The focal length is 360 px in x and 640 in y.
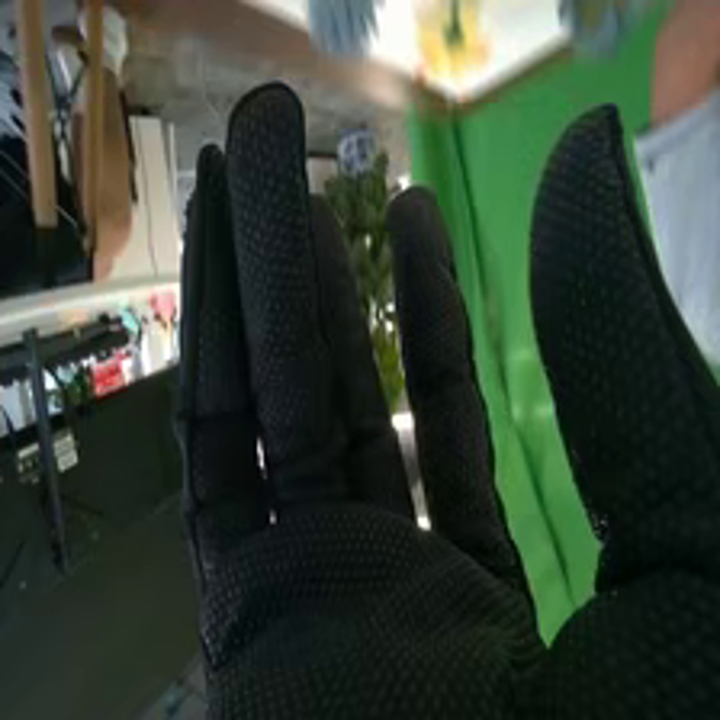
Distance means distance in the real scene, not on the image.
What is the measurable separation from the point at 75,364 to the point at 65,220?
0.23 metres

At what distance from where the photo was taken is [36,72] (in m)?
0.59

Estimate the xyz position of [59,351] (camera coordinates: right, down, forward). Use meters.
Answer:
(-0.509, -0.005, 0.602)

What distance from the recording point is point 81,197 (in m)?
0.78

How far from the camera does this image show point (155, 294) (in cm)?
66.8

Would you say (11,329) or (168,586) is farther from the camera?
(168,586)

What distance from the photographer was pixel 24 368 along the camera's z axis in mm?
572

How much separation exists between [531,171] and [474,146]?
209 mm

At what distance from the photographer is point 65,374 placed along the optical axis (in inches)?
24.87

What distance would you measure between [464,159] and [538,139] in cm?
25.4

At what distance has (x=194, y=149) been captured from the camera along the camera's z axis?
2.22m

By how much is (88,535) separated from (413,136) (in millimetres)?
1135

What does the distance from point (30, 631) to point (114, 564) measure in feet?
0.40

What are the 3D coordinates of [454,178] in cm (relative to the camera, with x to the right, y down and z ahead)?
(33.1, -36.6, 131.7)

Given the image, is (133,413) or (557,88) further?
(557,88)

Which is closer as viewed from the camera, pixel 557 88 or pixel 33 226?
pixel 33 226

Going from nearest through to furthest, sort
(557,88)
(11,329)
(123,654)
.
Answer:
1. (11,329)
2. (123,654)
3. (557,88)

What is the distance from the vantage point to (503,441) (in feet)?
4.21

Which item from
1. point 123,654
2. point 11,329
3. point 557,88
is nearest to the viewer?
point 11,329

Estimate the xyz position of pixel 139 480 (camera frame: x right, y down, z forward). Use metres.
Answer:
(-0.450, 0.139, 0.725)

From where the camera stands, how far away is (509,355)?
1253 mm

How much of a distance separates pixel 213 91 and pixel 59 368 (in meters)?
1.51

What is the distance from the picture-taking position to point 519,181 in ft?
3.85
